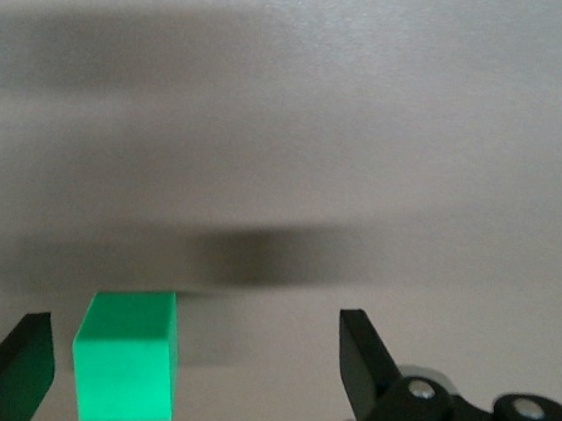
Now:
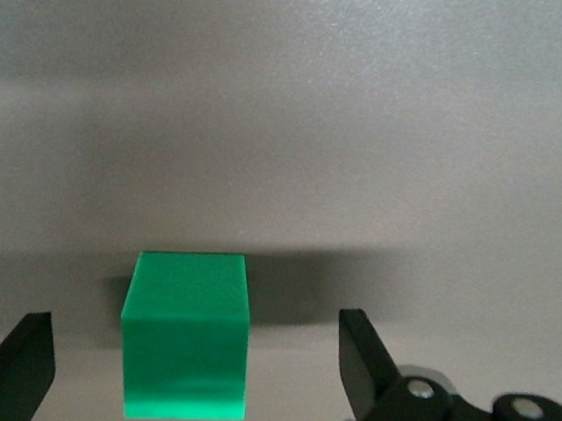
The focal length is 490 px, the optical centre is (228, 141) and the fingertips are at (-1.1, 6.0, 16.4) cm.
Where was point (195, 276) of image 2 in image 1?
[136, 309]
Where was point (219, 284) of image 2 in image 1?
[153, 317]
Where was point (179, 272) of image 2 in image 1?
[124, 306]
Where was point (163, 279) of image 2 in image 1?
[109, 314]
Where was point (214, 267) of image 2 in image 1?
[151, 304]
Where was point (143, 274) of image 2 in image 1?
[93, 309]
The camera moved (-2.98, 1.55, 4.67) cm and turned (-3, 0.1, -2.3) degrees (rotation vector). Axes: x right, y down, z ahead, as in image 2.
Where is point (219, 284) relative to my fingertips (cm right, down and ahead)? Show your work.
Same point in image 1: (153, 317)
Lens distortion: small
Corrected for the turn = (153, 317) rotated by (3, -0.1, 2.3) degrees = (147, 286)
Parallax in x = 147 - 219 = -72 px
Pixels from centre = 147 - 228 = -81 px
Depth = (focal length * move right - pixels from centre * move ahead) / parallax = (490 * (-2.98) - (-81) * 4.67) / (-72) = (-1460.2 - (-378.27)) / (-72) = -1081.93 / (-72) = 15.0 cm
Right of the camera = (x - centre x) * depth / focal length = (219 - 228) * 15.0 / 490 = -0.3 cm
Down from the camera = (y - centre y) * depth / focal length = (284 - 141) * 15.0 / 490 = 4.4 cm
Offset = (right, down, depth) - fingertips = (-0.3, 4.4, 15.0) - (-1.1, 6.0, 16.4) = (0.8, -1.6, -1.4) cm
Is that point where the fingertips would close? maybe
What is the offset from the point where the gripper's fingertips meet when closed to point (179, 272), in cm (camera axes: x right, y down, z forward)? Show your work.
Same point in image 1: (124, 306)
Lens distortion: small
Corrected for the turn = (124, 306) rotated by (3, -0.1, 2.3) degrees = (119, 274)
Parallax in x = 119 - 179 = -60 px
Pixels from centre = 119 - 228 = -109 px
Depth = (focal length * move right - pixels from centre * move ahead) / parallax = (490 * (-2.98) - (-109) * 4.67) / (-60) = (-1460.2 - (-509.03)) / (-60) = -951.17 / (-60) = 15.9 cm
Right of the camera = (x - centre x) * depth / focal length = (179 - 228) * 15.9 / 490 = -1.6 cm
Down from the camera = (y - centre y) * depth / focal length = (272 - 141) * 15.9 / 490 = 4.3 cm
Offset = (right, down, depth) - fingertips = (-1.6, 4.3, 15.9) - (-1.1, 6.0, 16.4) = (-0.5, -1.7, -0.5) cm
Is that point where the fingertips would close? maybe
